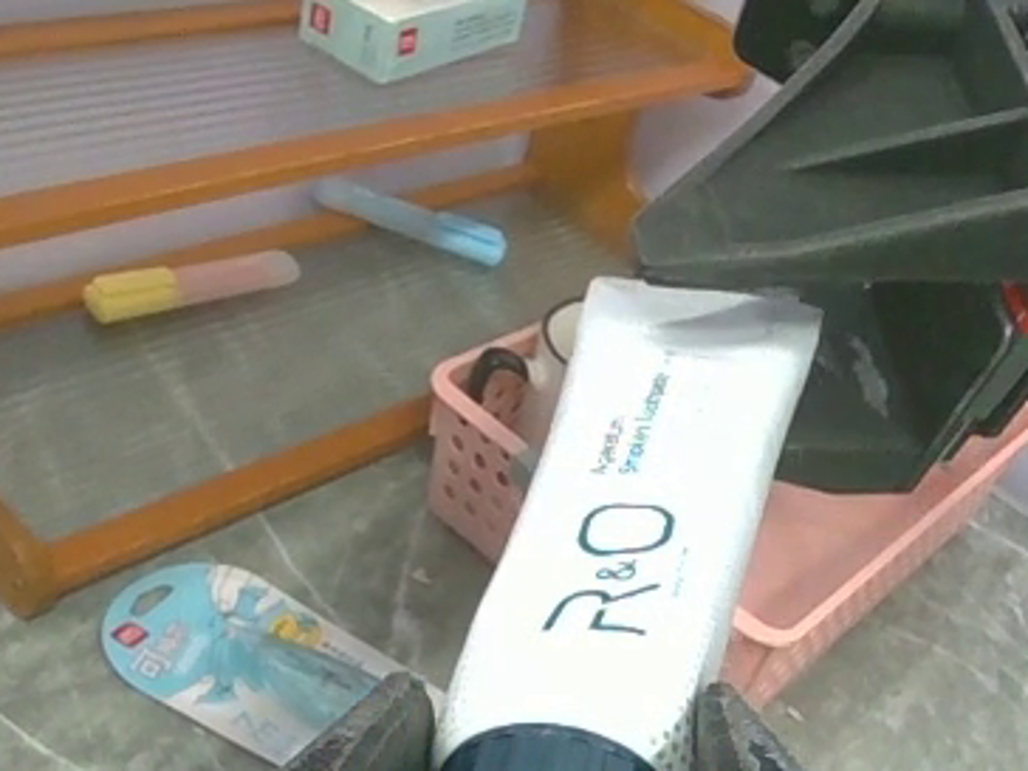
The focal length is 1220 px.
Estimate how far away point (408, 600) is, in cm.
56.4
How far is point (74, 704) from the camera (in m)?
0.477
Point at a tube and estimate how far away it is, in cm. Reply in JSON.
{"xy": [622, 546], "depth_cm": 15.5}
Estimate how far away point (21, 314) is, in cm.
61.1
